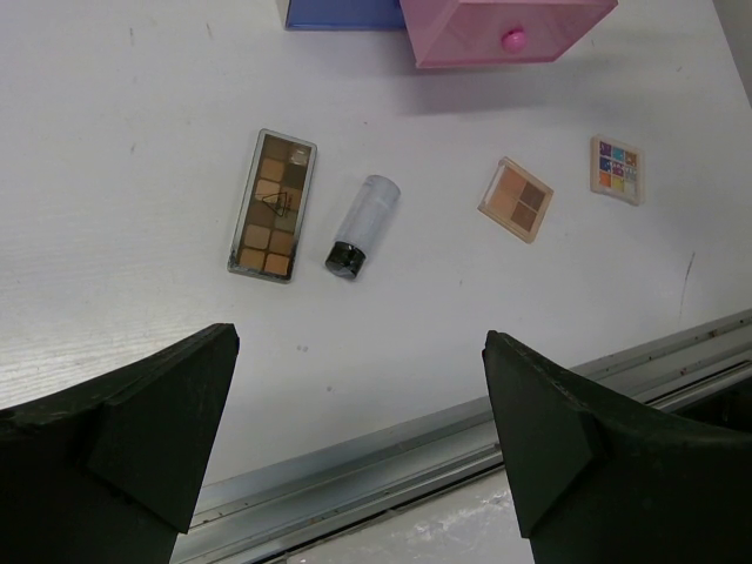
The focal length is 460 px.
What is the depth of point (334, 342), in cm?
39.2
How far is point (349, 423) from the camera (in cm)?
38.4
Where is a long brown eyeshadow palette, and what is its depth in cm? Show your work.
Pixel: (270, 223)
Opposite edges: (243, 200), (303, 212)
Apparent size = √((303 - 243)² + (212 - 200)²) = 61 px
Real size ≈ 5.0 cm
Depth = focal length × real size / apparent size = 460 × 5.0 / 61 = 37.7 cm
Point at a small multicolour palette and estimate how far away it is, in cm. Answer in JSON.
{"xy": [617, 169], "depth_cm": 53.8}
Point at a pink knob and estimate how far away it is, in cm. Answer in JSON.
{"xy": [515, 40], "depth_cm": 35.9}
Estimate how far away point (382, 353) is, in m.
0.40
